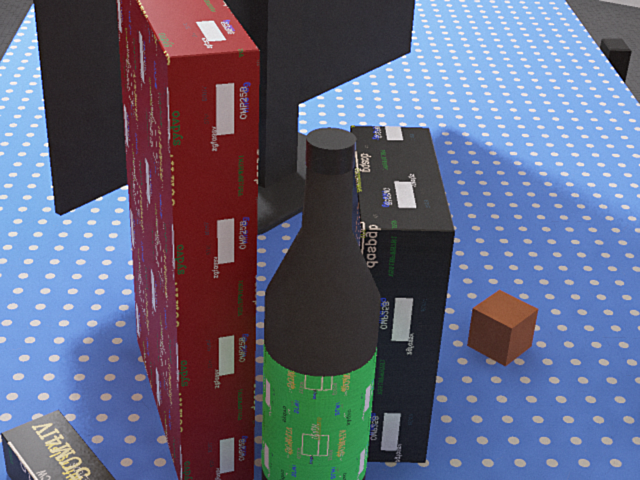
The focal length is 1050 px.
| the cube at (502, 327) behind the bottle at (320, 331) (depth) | 26.3 cm. |
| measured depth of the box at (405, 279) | 73.4 cm. |
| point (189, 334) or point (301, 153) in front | Point (189, 334). |
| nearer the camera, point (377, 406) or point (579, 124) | Point (377, 406). |
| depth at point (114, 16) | 94.2 cm. |
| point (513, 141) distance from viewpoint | 132.3 cm. |
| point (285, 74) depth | 112.6 cm. |
